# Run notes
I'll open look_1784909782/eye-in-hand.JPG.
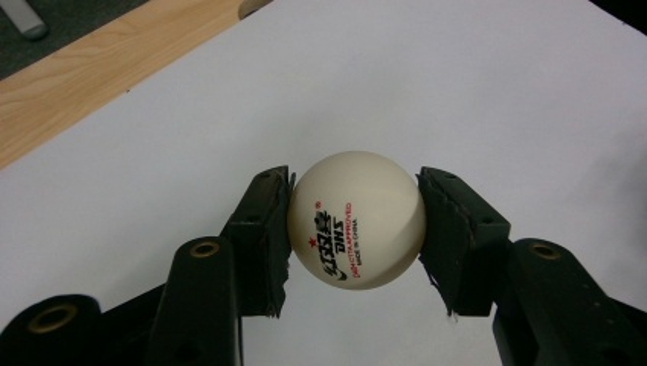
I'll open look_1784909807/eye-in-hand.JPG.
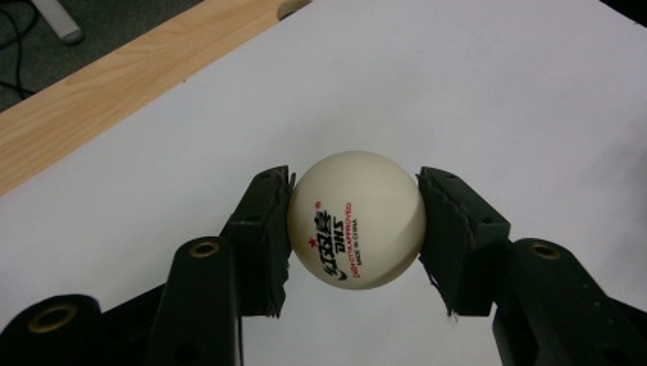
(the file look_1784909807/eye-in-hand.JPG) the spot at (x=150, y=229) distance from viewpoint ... 9.8 inches.
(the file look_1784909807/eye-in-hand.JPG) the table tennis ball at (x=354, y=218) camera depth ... 3.2 inches.
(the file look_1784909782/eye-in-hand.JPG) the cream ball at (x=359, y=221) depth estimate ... 3.2 inches.
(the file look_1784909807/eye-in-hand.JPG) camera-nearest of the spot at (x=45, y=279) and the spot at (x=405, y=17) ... The spot at (x=45, y=279).
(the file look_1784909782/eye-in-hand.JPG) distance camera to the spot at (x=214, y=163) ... 9.7 inches.
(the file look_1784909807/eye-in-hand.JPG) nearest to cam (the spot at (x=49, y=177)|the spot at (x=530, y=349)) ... The spot at (x=530, y=349).
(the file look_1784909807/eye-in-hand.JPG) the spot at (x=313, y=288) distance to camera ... 9.4 inches.
